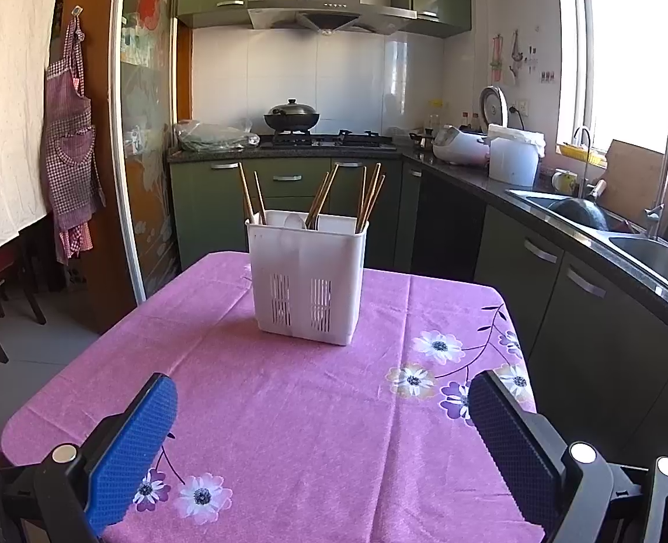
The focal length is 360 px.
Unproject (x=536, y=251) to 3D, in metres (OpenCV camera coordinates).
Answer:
(0.519, -0.053, 0.816)

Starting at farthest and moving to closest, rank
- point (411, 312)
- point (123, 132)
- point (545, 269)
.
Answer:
point (123, 132) > point (545, 269) > point (411, 312)

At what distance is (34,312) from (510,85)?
9.655 ft

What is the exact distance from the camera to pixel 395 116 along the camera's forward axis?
2.281 m

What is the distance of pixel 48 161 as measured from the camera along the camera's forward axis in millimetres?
1000

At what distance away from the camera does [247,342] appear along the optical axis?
466 mm

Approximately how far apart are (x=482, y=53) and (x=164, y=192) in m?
2.013

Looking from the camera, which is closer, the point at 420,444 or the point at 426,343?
the point at 420,444

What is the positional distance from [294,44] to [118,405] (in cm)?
232.2

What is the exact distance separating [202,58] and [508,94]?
187.6cm

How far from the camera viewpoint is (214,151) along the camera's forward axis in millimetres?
1767

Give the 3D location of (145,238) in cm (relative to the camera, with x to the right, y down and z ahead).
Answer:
(-86.4, -15.7, 148.8)

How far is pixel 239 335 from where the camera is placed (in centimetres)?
47.8

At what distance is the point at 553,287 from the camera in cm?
77.5

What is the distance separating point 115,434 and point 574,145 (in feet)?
5.533

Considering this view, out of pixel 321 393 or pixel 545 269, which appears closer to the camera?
pixel 321 393

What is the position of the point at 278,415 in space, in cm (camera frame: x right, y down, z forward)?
(-5.7, 15.1, 35.4)

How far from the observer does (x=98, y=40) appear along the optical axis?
0.952 meters

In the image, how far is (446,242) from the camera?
1.418 meters

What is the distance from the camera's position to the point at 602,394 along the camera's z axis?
0.576m

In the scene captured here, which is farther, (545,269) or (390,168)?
(390,168)

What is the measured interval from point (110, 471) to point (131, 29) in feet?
5.580

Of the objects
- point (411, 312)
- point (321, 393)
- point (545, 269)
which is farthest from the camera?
point (545, 269)
